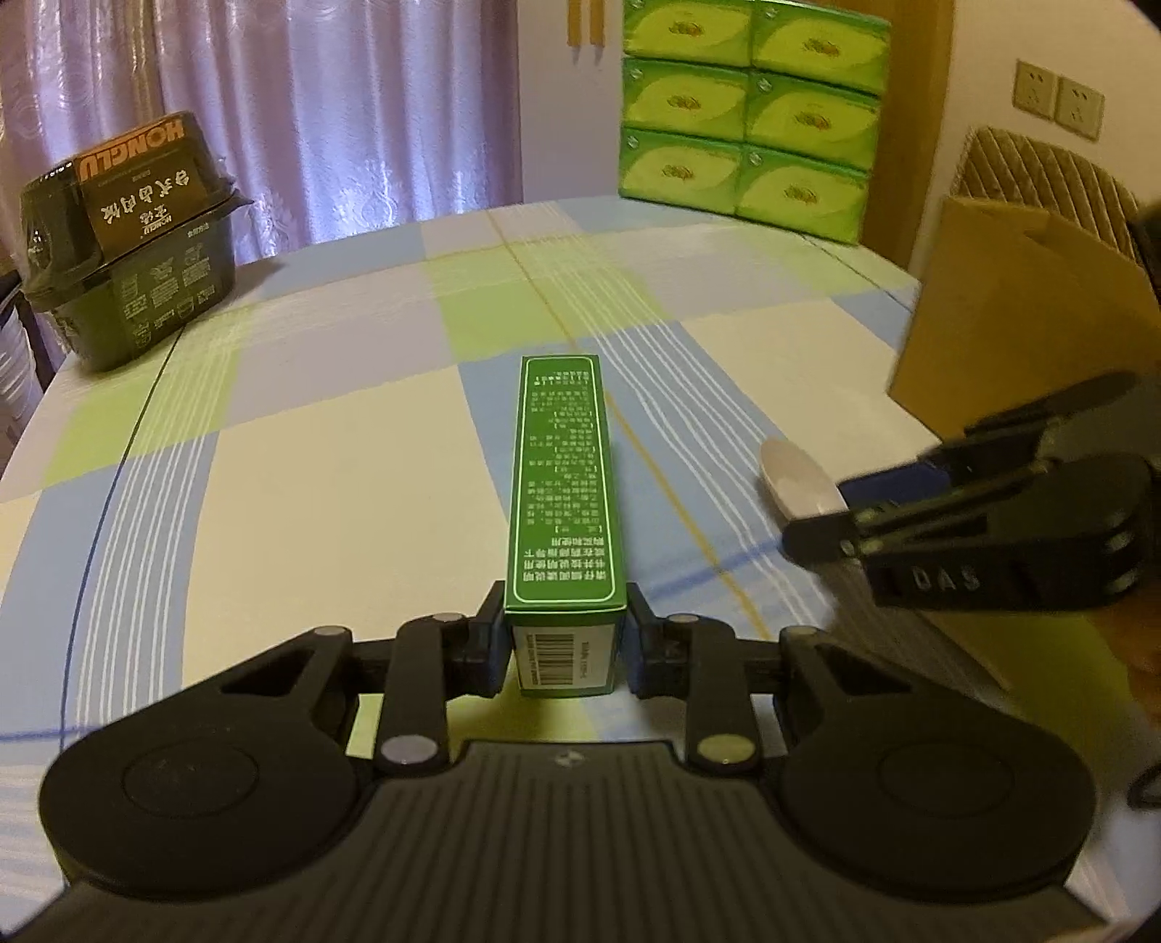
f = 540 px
> What's the depth to the green box at pixel (566, 564)? (Unit: millimeters)
From the viewpoint of this photo, the green box at pixel (566, 564) is 130 mm away.
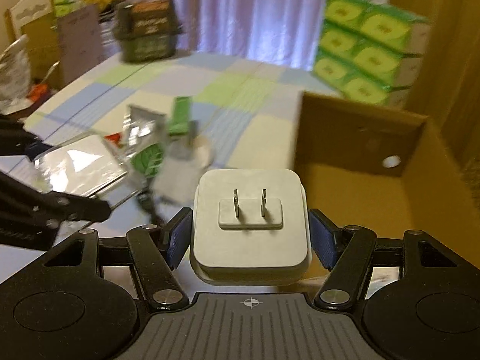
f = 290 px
> What's the depth to the white plug at pixel (250, 224)? (Unit: millimeters)
From the viewpoint of this photo, the white plug at pixel (250, 224) is 122 mm away.
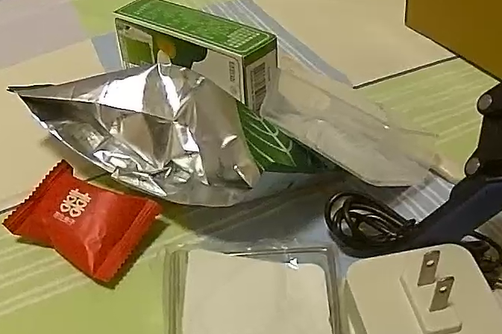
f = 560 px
> What's the depth to the red candy packet? (Unit: millimeters)
From the viewpoint of this photo, the red candy packet is 256 mm away.
